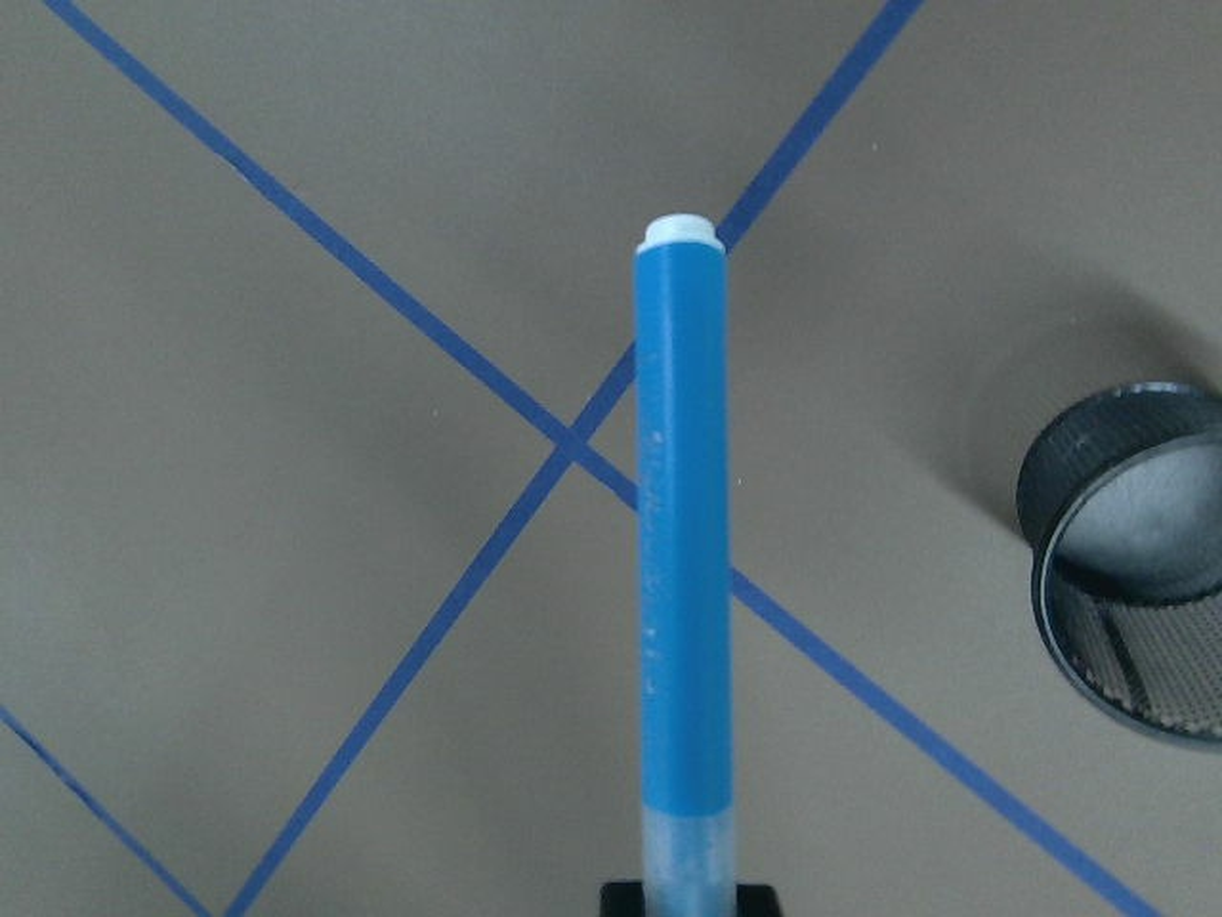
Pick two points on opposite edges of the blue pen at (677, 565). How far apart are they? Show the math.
Real size ≈ 1.4 cm
Edge pixels: (643, 566), (729, 565)
Size in pixels = sqrt((729 - 643)^2 + (566 - 565)^2) = 86 px
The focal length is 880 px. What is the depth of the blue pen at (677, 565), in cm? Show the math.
Depth = focal length * real size / size in pixels = 880 * 1.4 / 86 = 14.3 cm
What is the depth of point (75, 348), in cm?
47.1
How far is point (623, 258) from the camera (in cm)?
35.9
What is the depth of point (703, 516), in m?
0.139
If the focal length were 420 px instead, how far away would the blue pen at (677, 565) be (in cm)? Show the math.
Depth = focal length * real size / size in pixels = 420 * 1.4 / 86 = 6.8 cm
